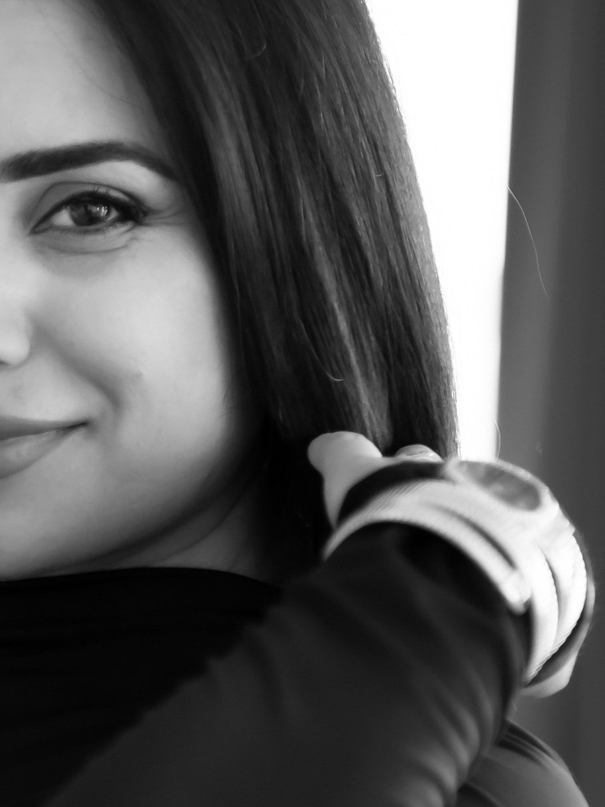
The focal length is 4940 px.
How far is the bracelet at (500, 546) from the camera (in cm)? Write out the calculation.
Endpoints: (356, 473), (588, 629)
Actual size: about 8.2 cm
Size in the image = sqrt((588 - 356)^2 + (629 - 473)^2) = 280 px
Depth = focal length * actual size / size in the image = 4940 * 8.2 / 280 = 144.7 cm
